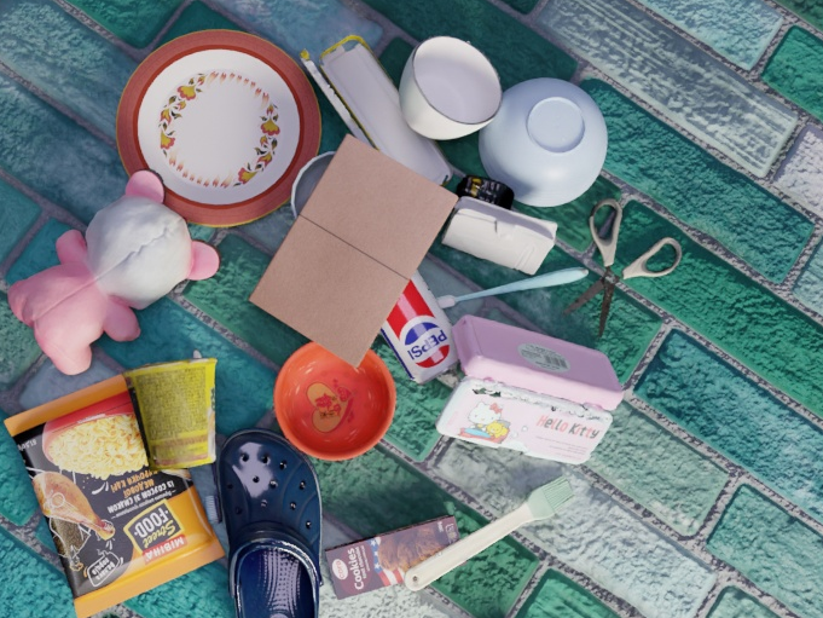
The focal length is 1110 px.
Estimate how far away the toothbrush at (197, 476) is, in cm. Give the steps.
Edge pixels: (199, 351), (206, 514)
True size across the line of sight ≈ 17.5 cm
Apparent size = √((206 − 199)² + (514 − 351)²) = 163 px
Depth = focal length × true size / apparent size = 1110 × 17.5 / 163 = 119.2 cm
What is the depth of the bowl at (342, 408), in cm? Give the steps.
Edge pixels: (273, 400), (396, 400)
True size across the line of sight ≈ 13.3 cm
Apparent size = 396 − 273 = 123 px
Depth = focal length × true size / apparent size = 1110 × 13.3 / 123 = 120.0 cm
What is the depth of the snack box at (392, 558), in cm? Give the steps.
Edge pixels: (329, 574), (459, 537)
True size across the line of sight ≈ 14.3 cm
Apparent size = √((459 − 329)² + (574 − 537)²) = 135 px
Depth = focal length × true size / apparent size = 1110 × 14.3 / 135 = 117.6 cm
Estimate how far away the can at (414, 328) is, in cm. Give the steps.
Edge pixels: (404, 288), (456, 362)
True size across the line of sight ≈ 9.9 cm
Apparent size = √((456 − 404)² + (362 − 288)²) = 90 px
Depth = focal length × true size / apparent size = 1110 × 9.9 / 90 = 122.1 cm
